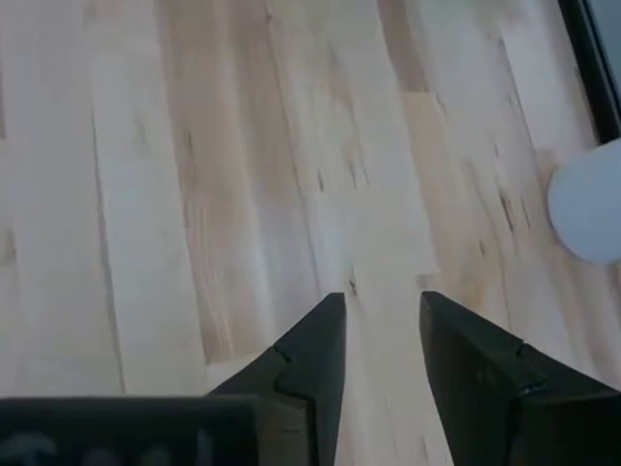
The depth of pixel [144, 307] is 249 millimetres.
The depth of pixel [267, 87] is 305 millimetres.
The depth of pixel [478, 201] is 340 millimetres.
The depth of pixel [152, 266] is 255 millimetres.
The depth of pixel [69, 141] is 258 millimetres.
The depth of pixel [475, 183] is 344 millimetres.
